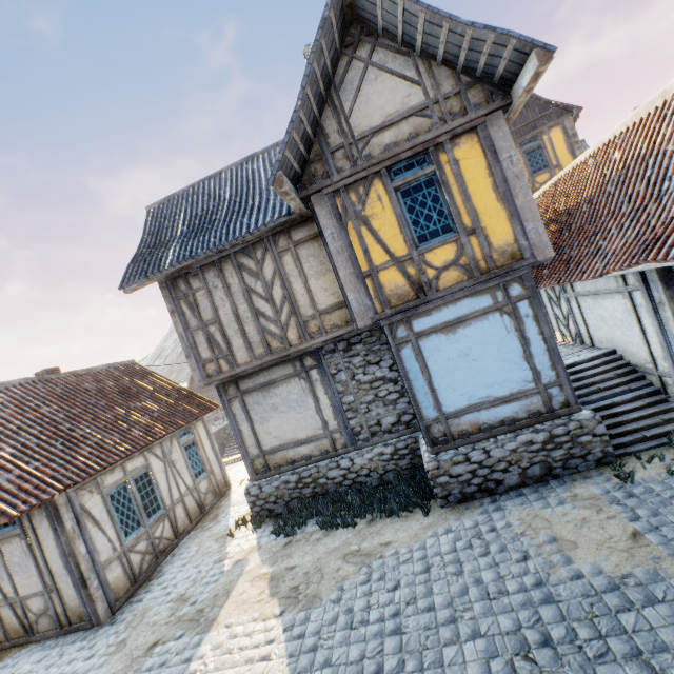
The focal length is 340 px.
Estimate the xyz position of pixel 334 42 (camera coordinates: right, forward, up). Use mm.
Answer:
(-50, 6383, 5575)

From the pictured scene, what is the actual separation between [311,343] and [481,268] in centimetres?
413

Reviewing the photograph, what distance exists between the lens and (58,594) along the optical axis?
7277mm

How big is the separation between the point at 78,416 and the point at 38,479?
8.87 feet

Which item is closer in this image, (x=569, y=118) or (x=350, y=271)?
(x=350, y=271)

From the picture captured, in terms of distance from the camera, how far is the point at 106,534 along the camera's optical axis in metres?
7.83

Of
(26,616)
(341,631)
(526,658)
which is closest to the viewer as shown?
(526,658)

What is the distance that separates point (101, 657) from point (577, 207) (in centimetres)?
1457

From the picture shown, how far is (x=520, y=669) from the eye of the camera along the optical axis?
3.62 meters

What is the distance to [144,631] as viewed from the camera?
6480mm

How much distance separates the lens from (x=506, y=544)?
5328 mm

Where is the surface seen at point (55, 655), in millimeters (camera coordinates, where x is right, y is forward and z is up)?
(-5649, 6758, -6388)

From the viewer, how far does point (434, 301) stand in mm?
6793

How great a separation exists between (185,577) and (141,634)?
140 centimetres

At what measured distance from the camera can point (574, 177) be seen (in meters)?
9.75

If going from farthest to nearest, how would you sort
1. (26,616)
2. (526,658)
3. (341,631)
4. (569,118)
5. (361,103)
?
(569,118)
(26,616)
(361,103)
(341,631)
(526,658)

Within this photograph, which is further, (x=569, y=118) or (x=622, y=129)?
(x=569, y=118)

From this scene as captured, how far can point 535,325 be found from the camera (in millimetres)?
6574

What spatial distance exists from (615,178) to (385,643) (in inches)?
394

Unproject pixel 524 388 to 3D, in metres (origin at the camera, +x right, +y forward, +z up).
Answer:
(3.73, 6.68, -1.01)

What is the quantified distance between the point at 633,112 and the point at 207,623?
1366cm

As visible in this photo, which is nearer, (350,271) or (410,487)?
(350,271)

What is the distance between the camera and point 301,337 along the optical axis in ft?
27.2
